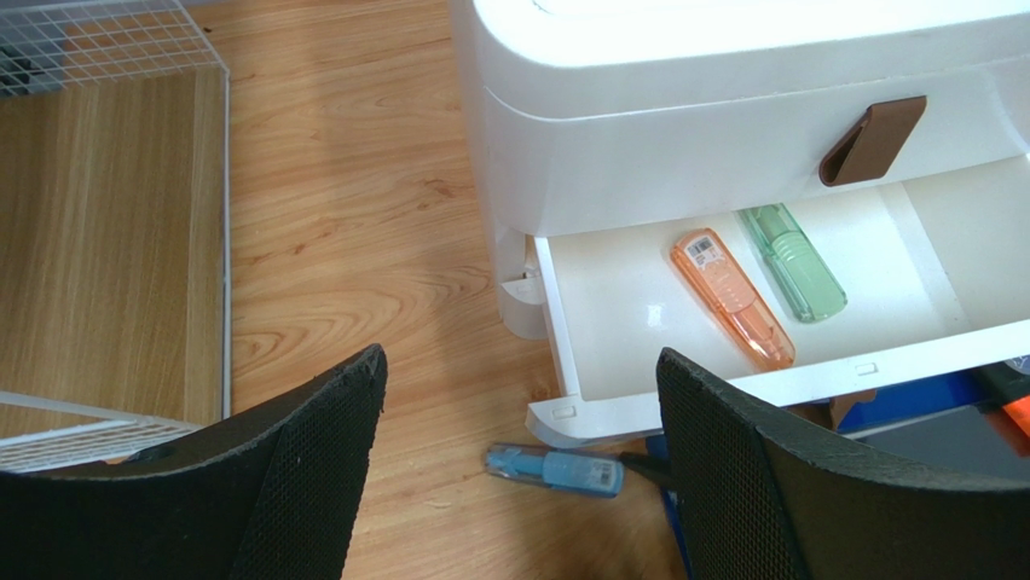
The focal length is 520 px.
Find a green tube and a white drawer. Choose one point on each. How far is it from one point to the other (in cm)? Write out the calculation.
Green tube: pixel (816, 299), depth ≈ 27.2 cm
White drawer: pixel (920, 241), depth ≈ 29.7 cm
Offset in the image plane ≈ 8.1 cm
Depth offset = 29.7 - 27.2 = 2.5 cm
Total distance = √(offset in the image plane² + depth offset²) = √(8.1² + 2.5²) = 8.5 cm
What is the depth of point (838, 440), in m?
0.087
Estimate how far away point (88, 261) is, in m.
0.364
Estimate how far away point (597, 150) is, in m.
0.172
